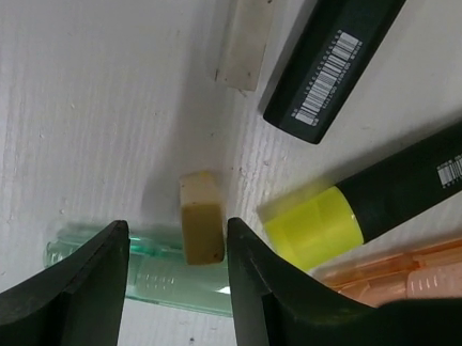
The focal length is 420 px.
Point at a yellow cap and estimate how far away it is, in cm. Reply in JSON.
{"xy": [317, 230], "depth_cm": 16.0}
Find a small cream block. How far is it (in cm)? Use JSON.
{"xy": [201, 198], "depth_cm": 13.9}
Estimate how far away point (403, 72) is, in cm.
15.7
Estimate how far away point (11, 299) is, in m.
0.080
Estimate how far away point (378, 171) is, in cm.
16.0
